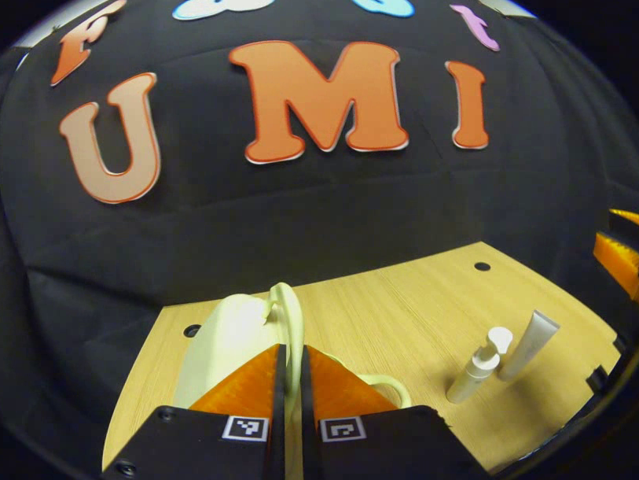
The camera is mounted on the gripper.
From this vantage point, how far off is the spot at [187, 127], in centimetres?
Roughly 28.4 centimetres from the viewpoint.
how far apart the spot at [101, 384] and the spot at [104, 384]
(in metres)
It's about 0.008 metres.
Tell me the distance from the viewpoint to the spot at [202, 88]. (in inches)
Close to 10.1 inches.
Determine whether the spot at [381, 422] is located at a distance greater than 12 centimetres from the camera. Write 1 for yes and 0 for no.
0
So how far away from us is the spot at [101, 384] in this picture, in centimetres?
Looks like 37.7 centimetres.
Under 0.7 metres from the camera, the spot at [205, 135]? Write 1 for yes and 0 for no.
1
